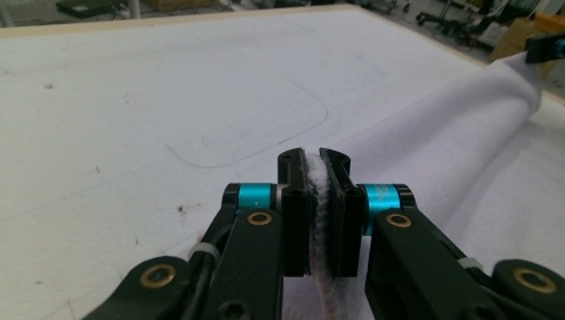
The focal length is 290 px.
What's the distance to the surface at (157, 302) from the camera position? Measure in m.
0.049 m.
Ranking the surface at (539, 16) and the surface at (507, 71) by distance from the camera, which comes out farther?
The surface at (539, 16).
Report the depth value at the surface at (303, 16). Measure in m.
0.460 m.
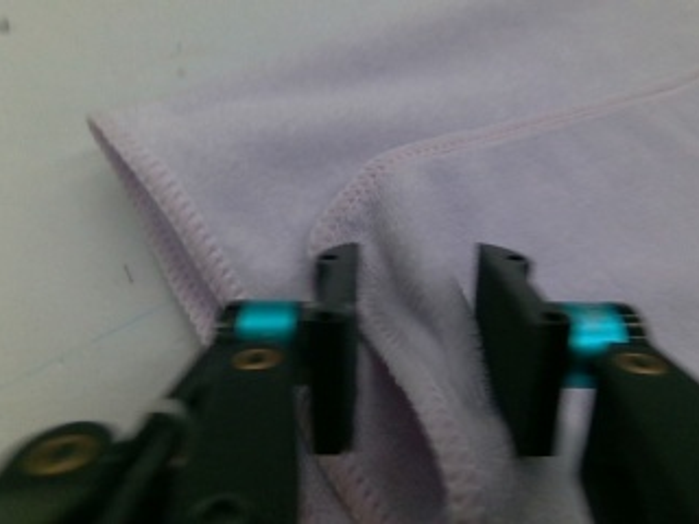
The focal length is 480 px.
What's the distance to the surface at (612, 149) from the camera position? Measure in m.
0.154 m.
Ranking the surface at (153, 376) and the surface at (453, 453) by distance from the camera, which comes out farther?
The surface at (153, 376).
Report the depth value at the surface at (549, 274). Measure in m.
0.114 m.
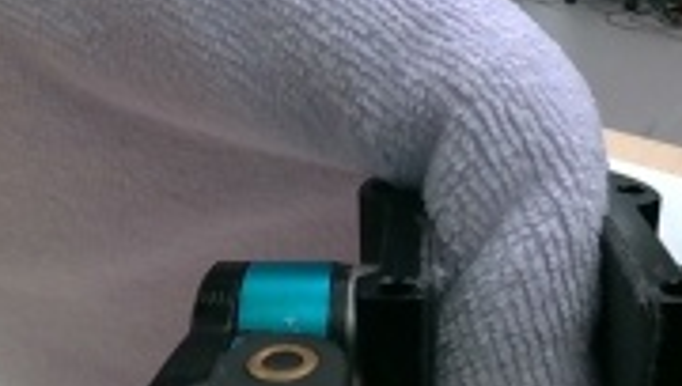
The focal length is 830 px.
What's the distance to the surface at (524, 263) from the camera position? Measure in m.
0.085 m.
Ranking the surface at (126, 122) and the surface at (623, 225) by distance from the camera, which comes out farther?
The surface at (126, 122).
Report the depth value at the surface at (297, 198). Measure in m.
0.114 m.
